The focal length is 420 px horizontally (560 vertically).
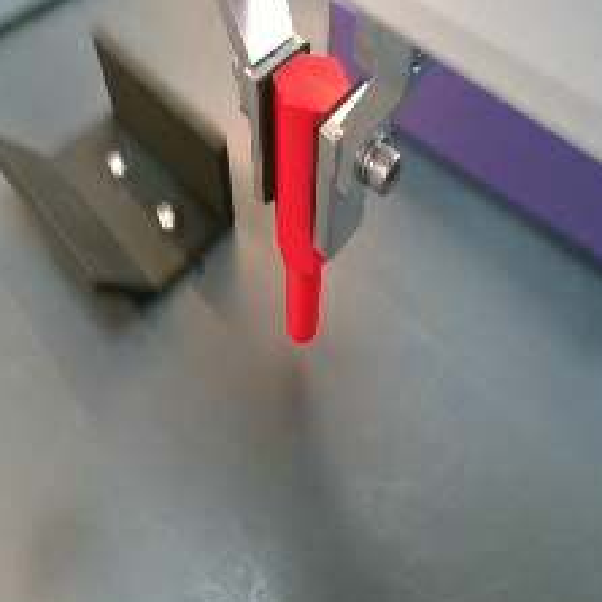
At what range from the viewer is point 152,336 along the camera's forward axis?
0.721 feet

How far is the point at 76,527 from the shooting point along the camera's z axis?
0.177 meters

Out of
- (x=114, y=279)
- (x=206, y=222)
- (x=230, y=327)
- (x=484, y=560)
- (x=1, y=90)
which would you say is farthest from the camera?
(x=1, y=90)

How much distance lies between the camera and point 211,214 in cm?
25.0

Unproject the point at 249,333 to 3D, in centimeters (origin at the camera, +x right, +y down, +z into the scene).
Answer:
(-2.7, 1.3, 22.2)

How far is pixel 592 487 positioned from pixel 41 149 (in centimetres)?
35.1

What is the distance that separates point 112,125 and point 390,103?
0.800 ft

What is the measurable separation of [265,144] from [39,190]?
153 mm

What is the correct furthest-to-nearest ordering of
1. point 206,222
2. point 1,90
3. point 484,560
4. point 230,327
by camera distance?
point 1,90 > point 206,222 > point 230,327 > point 484,560

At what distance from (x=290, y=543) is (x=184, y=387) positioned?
0.248ft

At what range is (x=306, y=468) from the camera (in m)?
0.192

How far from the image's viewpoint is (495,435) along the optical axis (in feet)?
0.661

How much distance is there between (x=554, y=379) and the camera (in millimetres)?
215

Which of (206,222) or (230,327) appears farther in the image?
(206,222)

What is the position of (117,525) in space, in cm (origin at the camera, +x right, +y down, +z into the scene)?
(-7.9, 7.3, 17.9)

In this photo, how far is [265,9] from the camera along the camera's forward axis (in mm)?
126

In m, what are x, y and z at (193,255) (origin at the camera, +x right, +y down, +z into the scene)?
(-0.061, -0.020, 0.236)

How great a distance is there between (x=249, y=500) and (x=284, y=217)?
9.6cm

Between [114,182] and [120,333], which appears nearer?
[120,333]

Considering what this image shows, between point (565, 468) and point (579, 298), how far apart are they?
7.9 cm

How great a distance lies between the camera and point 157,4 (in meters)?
0.368

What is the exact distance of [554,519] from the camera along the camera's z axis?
0.610 feet

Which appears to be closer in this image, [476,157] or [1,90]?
[476,157]
